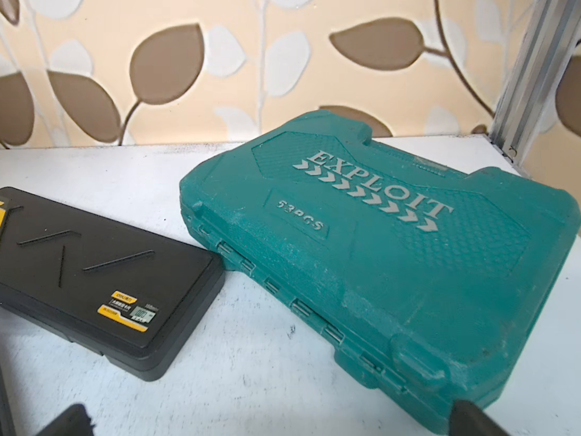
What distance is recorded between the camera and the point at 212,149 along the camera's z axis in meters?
0.439

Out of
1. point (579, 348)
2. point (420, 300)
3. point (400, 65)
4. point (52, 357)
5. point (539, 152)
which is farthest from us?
point (400, 65)

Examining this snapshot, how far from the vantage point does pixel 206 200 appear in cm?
25.7

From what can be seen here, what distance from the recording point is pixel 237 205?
0.252 meters

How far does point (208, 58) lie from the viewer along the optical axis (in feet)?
1.373

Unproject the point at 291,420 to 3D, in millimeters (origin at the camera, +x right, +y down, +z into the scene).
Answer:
(0, 102, 189)

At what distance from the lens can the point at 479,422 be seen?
0.090 metres

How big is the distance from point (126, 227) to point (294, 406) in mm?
183

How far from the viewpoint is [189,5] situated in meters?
0.387

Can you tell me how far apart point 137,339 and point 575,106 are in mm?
413

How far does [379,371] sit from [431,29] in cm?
38.8

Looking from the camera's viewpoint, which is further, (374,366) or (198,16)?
(198,16)

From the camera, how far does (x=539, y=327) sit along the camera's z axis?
0.250 m

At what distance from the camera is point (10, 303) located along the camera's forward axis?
0.720ft

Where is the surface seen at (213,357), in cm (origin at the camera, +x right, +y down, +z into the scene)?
(-4.8, 8.1, 21.6)

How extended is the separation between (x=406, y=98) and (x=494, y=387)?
37.7cm

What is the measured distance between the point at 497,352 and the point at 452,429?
0.263 feet

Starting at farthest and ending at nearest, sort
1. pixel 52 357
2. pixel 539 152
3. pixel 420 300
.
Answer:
pixel 539 152 > pixel 52 357 > pixel 420 300

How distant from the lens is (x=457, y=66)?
1.484 ft

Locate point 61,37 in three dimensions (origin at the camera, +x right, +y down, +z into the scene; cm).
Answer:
(-25.9, -18.9, 38.1)

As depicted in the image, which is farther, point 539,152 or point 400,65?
point 400,65

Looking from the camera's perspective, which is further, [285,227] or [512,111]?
[512,111]

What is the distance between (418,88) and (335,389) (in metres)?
0.386
